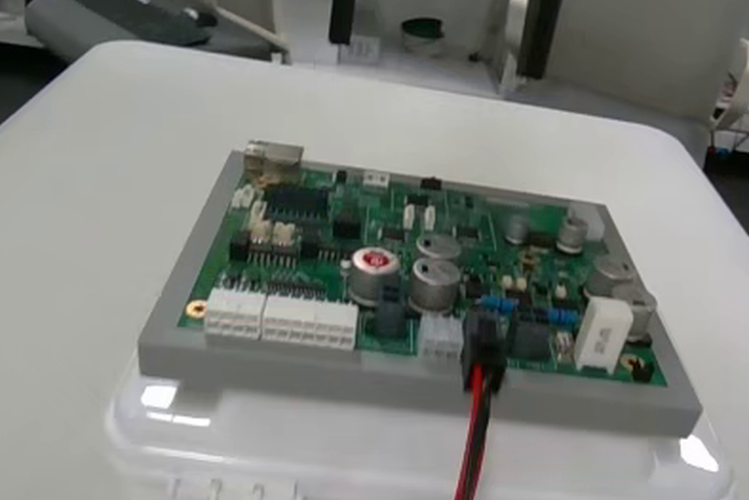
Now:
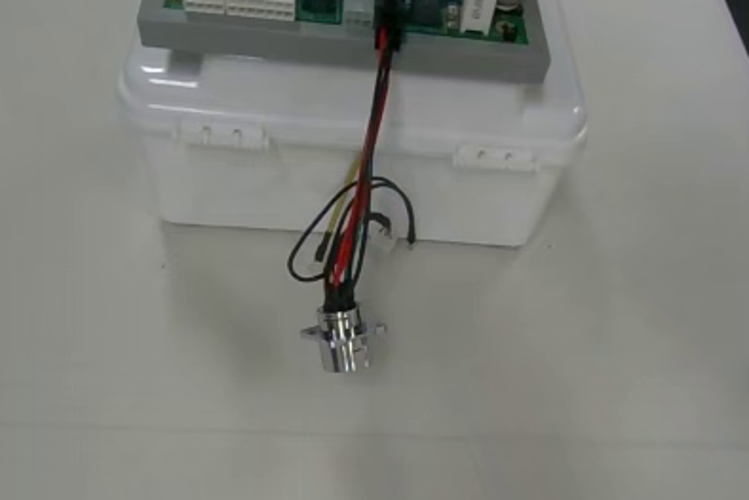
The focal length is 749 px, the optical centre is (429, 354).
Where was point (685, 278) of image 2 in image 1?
out of view
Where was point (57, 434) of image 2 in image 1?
out of view
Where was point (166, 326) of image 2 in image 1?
out of view
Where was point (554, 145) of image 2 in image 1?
out of view
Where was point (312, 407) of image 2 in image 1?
out of view
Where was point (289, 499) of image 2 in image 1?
out of view
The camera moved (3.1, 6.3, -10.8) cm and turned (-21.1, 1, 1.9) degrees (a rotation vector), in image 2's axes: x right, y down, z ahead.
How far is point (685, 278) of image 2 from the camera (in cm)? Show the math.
In image 1: out of view, so can't triangulate
Depth ≈ 50.2 cm
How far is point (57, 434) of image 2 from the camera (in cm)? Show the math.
In image 1: out of view, so can't triangulate
Depth ≈ 37.3 cm
